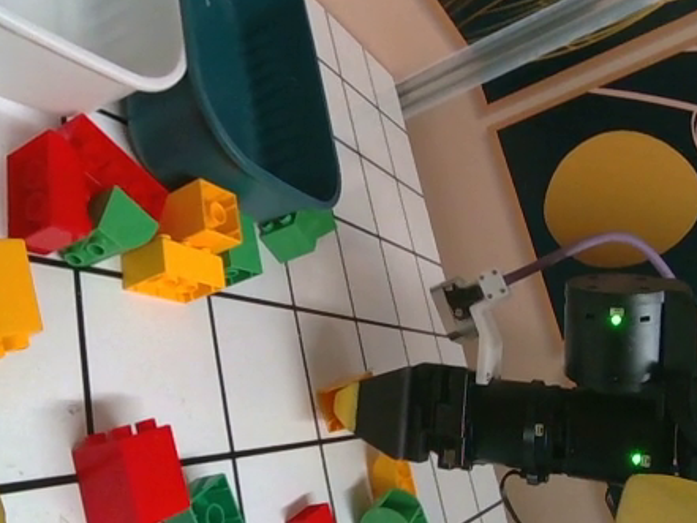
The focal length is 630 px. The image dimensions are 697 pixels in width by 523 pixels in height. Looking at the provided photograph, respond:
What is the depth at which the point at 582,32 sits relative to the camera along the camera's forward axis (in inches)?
33.99

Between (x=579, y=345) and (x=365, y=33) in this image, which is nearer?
(x=579, y=345)

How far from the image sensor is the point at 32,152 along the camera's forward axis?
0.895ft

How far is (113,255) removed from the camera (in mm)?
298

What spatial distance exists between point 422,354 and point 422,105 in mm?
433

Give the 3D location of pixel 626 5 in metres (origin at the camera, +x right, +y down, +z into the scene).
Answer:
(0.357, -0.330, 0.837)

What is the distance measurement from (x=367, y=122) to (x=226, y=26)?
0.922 ft

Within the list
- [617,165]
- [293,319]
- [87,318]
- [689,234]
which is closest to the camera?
[87,318]

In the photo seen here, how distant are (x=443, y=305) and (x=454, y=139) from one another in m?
0.547

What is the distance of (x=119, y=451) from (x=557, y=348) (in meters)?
0.665

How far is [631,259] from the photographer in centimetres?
79.3

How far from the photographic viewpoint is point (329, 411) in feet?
1.526

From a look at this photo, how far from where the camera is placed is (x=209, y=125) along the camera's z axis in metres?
0.323

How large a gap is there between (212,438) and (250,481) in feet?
0.127

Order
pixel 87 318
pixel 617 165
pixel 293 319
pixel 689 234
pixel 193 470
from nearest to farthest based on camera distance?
pixel 87 318, pixel 193 470, pixel 293 319, pixel 689 234, pixel 617 165

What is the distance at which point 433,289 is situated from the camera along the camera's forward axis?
1.456ft

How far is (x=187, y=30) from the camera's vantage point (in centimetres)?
32.8

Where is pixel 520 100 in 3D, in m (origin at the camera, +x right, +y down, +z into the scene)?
(0.239, -0.225, 0.899)

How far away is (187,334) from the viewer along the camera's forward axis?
355mm

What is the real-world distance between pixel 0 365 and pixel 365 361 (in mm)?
345

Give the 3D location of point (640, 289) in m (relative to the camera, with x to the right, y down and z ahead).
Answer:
(0.162, 0.016, 0.360)

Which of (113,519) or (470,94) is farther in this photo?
(470,94)

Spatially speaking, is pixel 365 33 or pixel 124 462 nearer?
pixel 124 462
